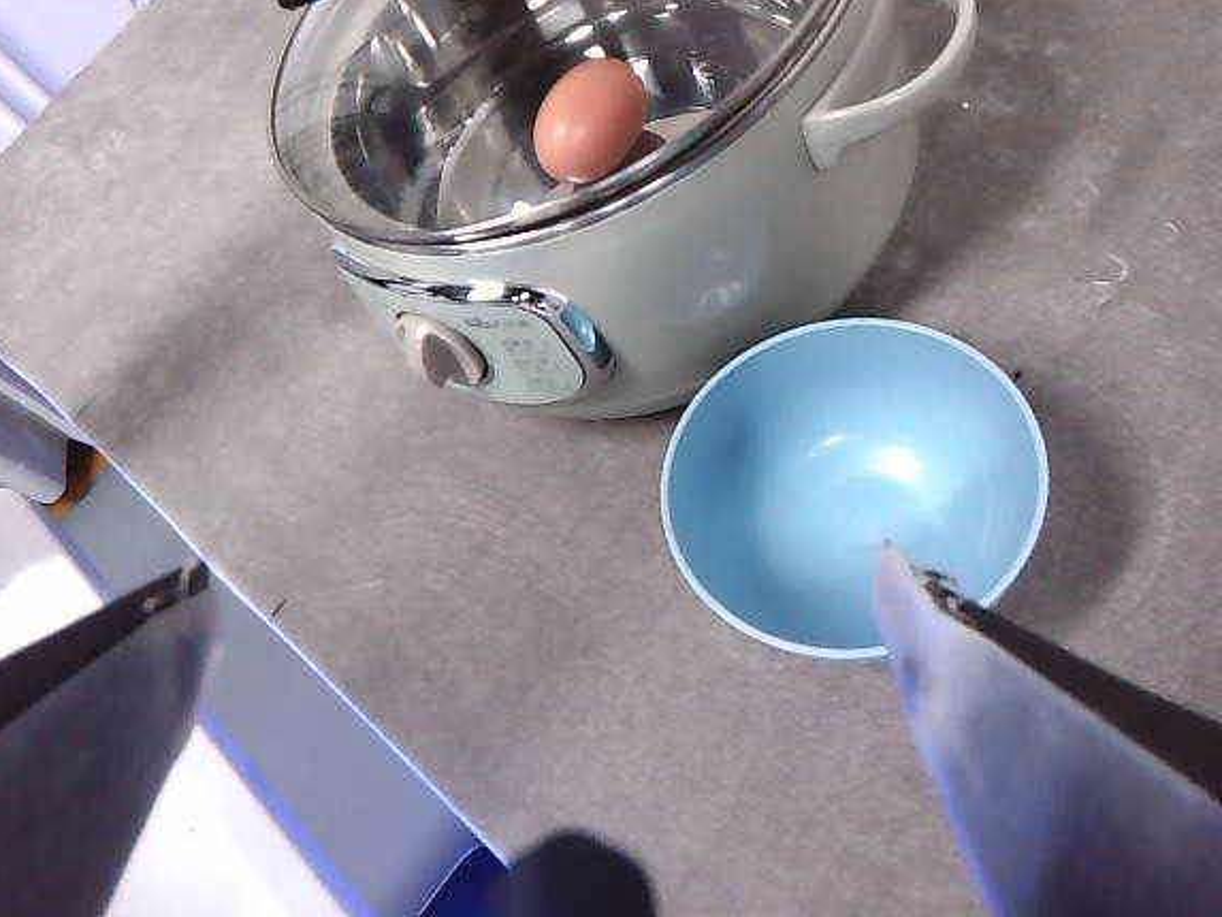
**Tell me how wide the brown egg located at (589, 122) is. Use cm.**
Approximately 4.3 cm.

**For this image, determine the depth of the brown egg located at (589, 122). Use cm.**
The brown egg located at (589, 122) sits about 40.2 cm away.

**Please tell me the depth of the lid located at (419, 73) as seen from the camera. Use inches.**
About 17.9 in from the camera.

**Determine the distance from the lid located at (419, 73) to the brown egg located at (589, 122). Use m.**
0.102 m

